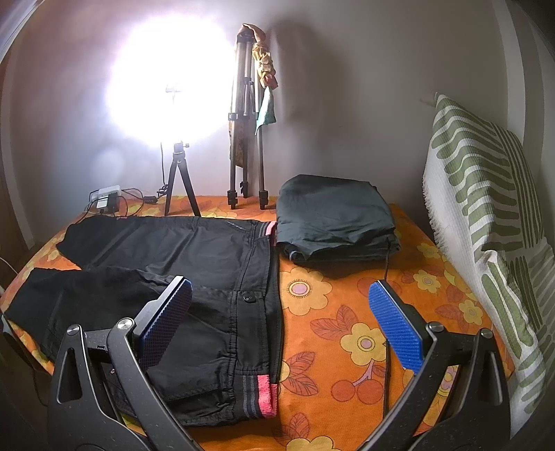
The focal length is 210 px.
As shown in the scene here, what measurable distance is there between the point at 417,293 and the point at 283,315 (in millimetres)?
248

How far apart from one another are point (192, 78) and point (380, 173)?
64.4 cm

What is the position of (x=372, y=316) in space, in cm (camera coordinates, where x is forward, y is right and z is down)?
(28.0, 14.0, 15.0)

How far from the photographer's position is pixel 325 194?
19.79 inches

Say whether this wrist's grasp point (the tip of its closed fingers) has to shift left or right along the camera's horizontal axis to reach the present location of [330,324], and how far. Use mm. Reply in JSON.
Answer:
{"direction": "right", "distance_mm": 69}

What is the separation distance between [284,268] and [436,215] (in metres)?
0.465

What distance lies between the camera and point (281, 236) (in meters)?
0.398

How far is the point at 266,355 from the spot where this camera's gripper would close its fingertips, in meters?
0.161

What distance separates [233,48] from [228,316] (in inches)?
24.45

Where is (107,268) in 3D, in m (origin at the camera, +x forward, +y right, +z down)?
(0.282, -0.318, 0.091)

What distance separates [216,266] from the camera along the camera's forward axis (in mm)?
369

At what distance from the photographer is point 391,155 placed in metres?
0.595

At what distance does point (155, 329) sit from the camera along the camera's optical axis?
65mm

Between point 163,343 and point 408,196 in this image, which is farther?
point 408,196

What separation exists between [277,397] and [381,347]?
15.3 cm

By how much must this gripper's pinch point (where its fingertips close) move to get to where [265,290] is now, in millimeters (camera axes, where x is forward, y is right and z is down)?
(193, -26, 77)

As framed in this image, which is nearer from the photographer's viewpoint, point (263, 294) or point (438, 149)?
point (263, 294)

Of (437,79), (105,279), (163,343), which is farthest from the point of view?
(437,79)

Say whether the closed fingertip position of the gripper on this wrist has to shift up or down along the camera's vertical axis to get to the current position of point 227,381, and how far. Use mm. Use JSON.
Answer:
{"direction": "down", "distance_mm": 146}

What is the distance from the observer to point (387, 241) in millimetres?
375

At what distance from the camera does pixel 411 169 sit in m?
0.609

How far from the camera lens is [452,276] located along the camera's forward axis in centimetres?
34.5

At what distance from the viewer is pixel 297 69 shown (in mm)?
491

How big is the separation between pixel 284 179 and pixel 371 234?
352 millimetres

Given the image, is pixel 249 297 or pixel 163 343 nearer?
pixel 163 343

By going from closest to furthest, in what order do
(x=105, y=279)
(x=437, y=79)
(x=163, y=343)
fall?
(x=163, y=343) → (x=105, y=279) → (x=437, y=79)

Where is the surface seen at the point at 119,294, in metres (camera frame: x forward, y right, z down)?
(0.258, -0.266, 0.125)
